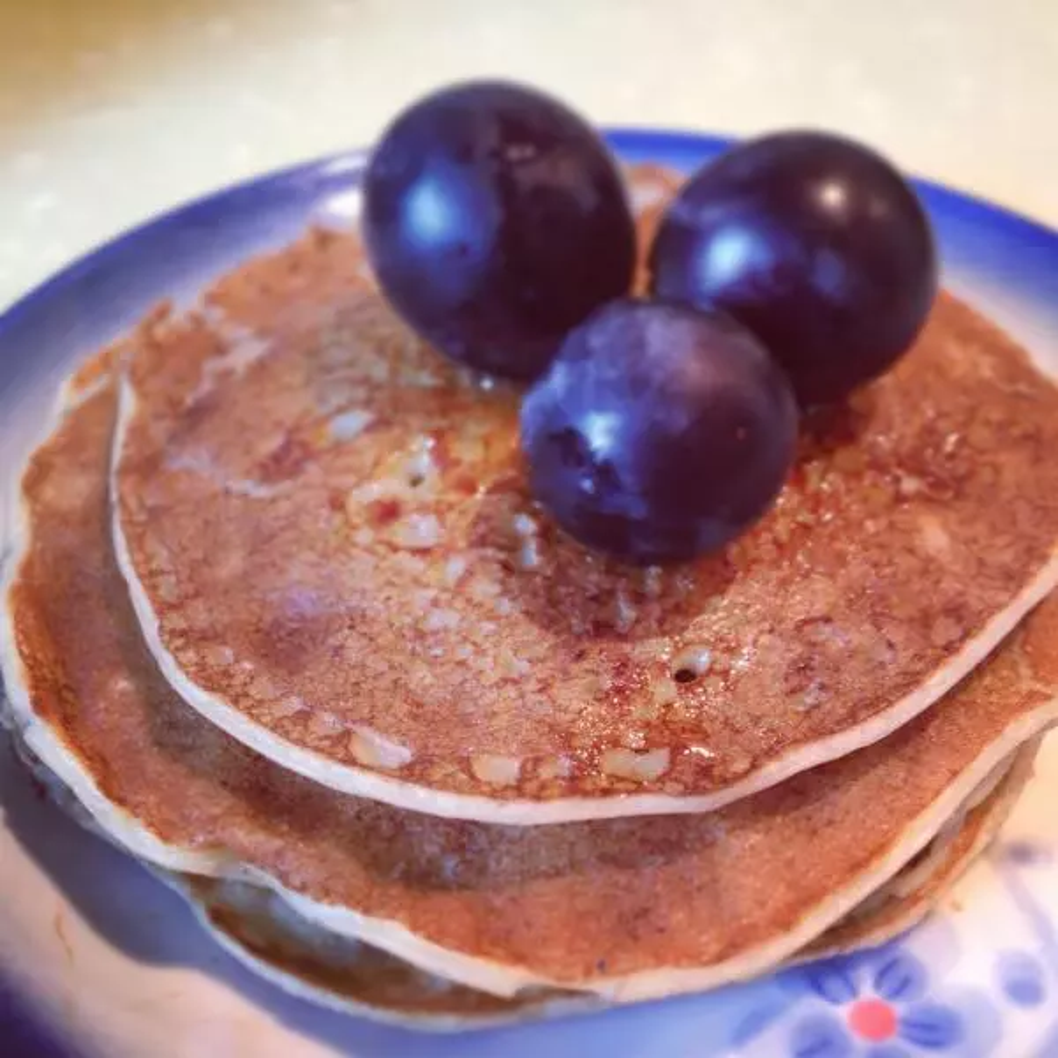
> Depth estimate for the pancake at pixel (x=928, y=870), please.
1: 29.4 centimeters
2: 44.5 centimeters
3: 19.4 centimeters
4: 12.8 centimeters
3
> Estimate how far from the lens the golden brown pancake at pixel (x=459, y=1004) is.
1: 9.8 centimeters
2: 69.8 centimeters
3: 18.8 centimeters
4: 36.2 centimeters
3
